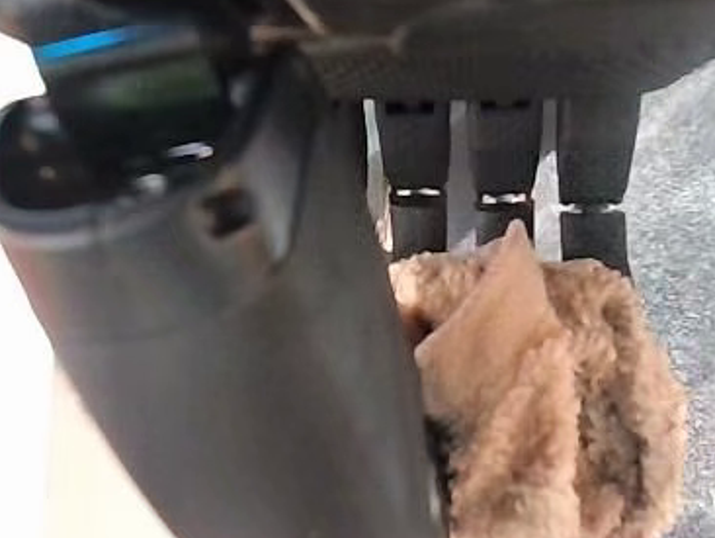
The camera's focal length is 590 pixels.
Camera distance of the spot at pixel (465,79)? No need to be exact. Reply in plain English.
That's 72 millimetres.
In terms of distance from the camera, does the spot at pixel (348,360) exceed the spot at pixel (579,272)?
No
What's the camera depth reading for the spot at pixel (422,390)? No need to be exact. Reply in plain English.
89 millimetres from the camera.
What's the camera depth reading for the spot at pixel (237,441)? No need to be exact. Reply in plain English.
Estimated at 68 millimetres.
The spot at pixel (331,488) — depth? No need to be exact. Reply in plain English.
It's 74 millimetres away.
